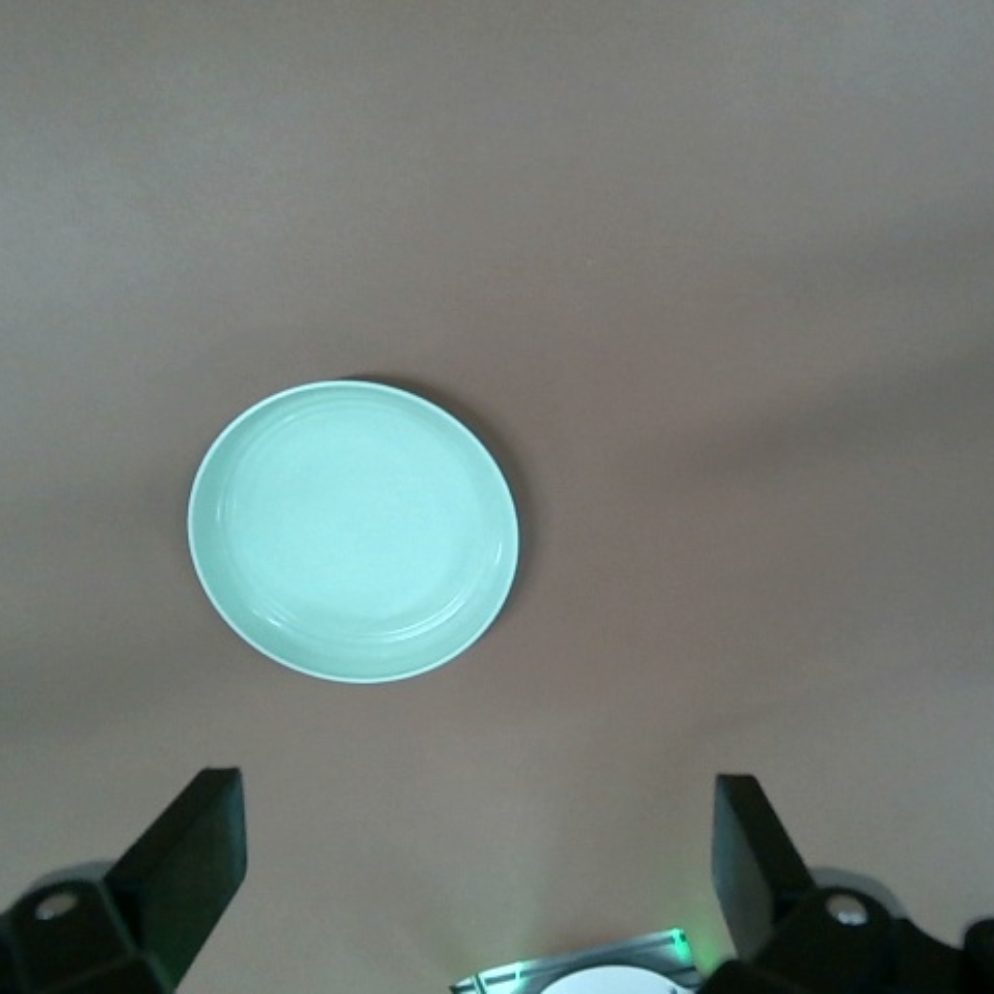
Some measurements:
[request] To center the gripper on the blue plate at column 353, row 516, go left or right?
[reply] For the blue plate at column 353, row 516, it's left.
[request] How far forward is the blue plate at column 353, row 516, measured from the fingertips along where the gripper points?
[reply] About 33.9 centimetres.
